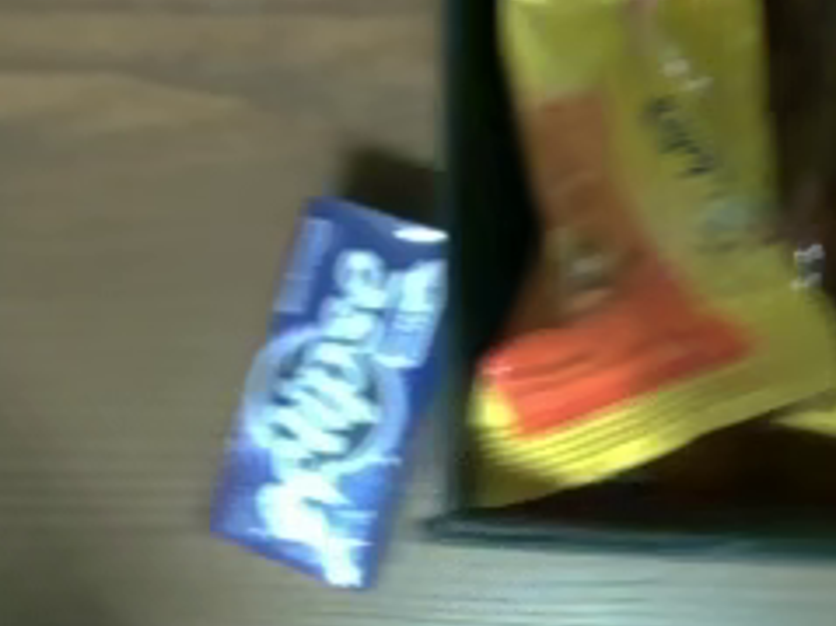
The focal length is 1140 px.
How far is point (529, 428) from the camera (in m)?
0.173
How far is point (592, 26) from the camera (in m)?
0.168
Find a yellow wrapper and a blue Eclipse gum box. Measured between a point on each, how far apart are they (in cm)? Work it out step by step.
Yellow wrapper: pixel (669, 344), depth ≈ 15.7 cm
Blue Eclipse gum box: pixel (337, 400), depth ≈ 23.3 cm
Offset across the image ≈ 5.3 cm
Depth offset = 23.3 − 15.7 = 7.6 cm
Distance = √(offset across the image² + depth offset²) = √(5.3² + 7.6²) = 9.3 cm
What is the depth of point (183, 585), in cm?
27.0
